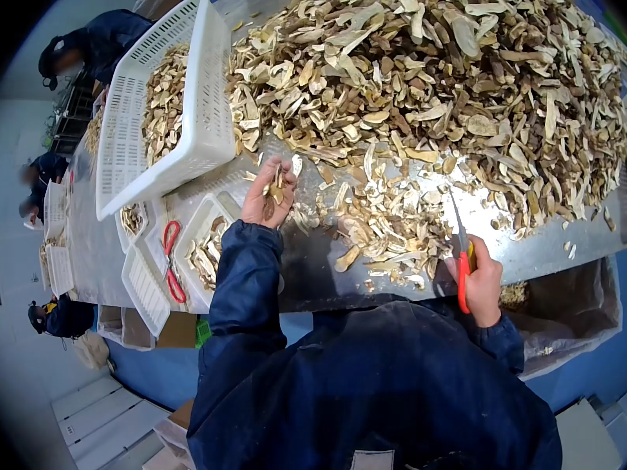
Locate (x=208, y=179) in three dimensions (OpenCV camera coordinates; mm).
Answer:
(-245, -131, 517)

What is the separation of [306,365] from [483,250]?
277mm

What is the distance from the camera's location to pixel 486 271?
0.881 feet

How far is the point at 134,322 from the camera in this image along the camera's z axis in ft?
3.291

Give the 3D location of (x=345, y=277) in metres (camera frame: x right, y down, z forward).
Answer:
(0.057, 0.076, 0.425)

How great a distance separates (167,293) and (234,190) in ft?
1.230

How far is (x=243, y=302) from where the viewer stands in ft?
1.144

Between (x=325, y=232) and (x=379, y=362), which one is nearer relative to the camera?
(x=379, y=362)

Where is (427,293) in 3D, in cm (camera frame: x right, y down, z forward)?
(19.5, 9.9, 37.3)

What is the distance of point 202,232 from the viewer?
0.523m

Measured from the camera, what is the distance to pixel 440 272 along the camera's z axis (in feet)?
1.213

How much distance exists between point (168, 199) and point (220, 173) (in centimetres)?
20.8

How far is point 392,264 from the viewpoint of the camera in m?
0.389

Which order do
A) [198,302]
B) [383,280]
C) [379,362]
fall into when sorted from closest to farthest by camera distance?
[379,362]
[383,280]
[198,302]

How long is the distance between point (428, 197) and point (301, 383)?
1.074 ft

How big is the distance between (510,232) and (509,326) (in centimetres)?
16.4

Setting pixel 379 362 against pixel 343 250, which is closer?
pixel 379 362

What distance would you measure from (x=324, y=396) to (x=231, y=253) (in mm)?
252

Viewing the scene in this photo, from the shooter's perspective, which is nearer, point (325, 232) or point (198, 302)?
point (325, 232)

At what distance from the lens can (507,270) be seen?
32.2 cm

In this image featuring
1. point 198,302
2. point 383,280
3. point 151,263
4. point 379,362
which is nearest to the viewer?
point 379,362

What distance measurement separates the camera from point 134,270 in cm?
65.8

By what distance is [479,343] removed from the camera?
0.904ft
